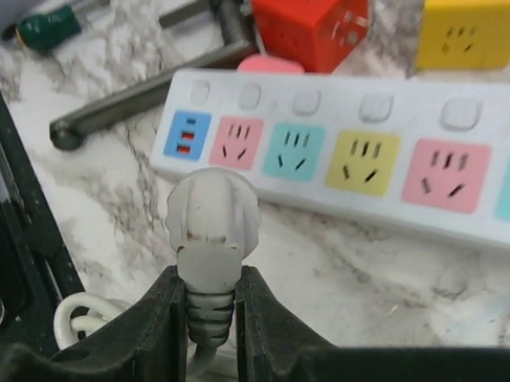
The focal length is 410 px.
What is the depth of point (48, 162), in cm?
37.6
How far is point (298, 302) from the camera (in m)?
0.266
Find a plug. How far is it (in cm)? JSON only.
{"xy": [213, 220], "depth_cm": 12.5}
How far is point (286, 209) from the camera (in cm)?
29.1
